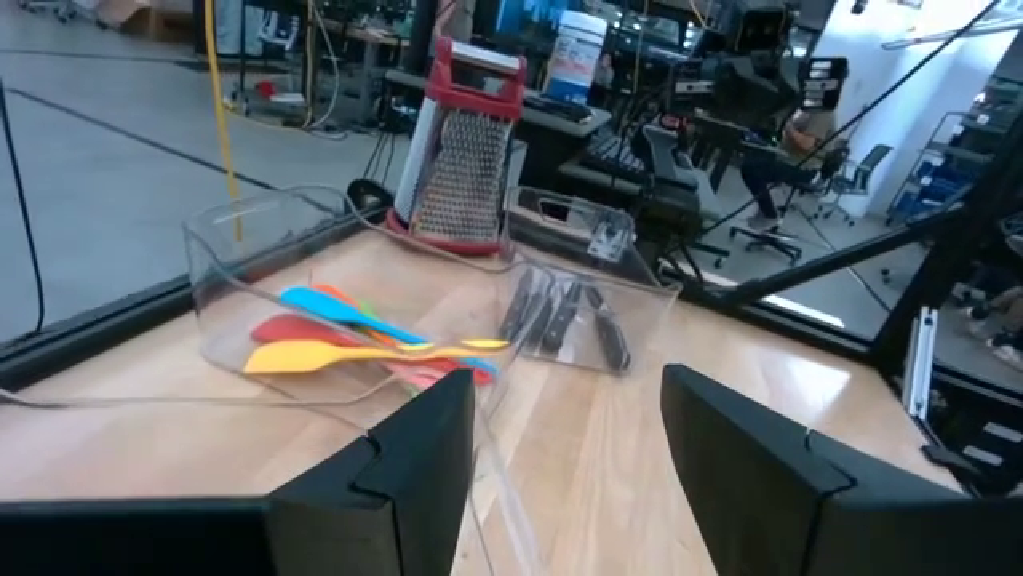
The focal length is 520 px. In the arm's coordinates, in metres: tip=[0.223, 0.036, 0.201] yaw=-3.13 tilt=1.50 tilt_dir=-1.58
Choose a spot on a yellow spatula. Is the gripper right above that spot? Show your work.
Yellow spatula: at (293, 357)
Going straight down, the gripper lands: below the image
Error right in the image ~ -0.139 m
Error up in the image ~ 0.257 m
Image right, in the arm's axes = (cos(yaw), sin(yaw)) = (cos(-3.13), sin(-3.13)) = (-1.000, -0.012)
Image up, in the arm's axes = (-sin(yaw), cos(yaw)) = (0.012, -1.000)
Move = error right * image right + error up * image up = -0.139 * (-1.000, -0.012) + 0.257 * (0.012, -1.000) = (0.142, -0.255) m
New position = tip + move = (0.223, 0.036) + (0.142, -0.255) = (0.365, -0.219) m
Distance to move = sqrt(0.142**2 + (-0.255)**2) = 0.292 m
Lined up (within 0.02 m)? 0.292 >= 0.02, so no
